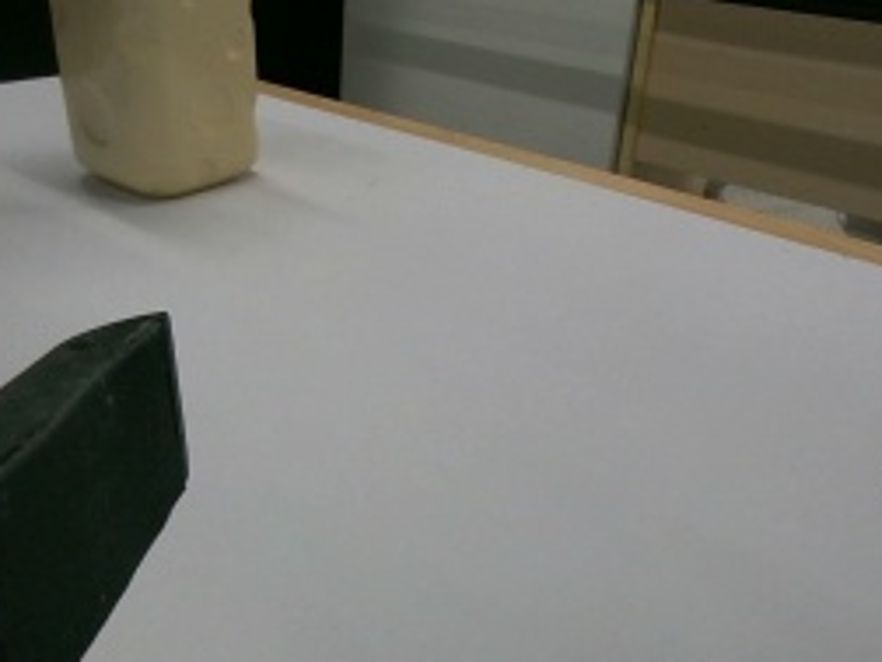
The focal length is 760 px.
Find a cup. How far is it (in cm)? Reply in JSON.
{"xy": [152, 22], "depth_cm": 36.2}
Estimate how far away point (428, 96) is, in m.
1.82
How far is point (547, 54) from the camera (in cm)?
160.3
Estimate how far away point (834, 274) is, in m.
0.38
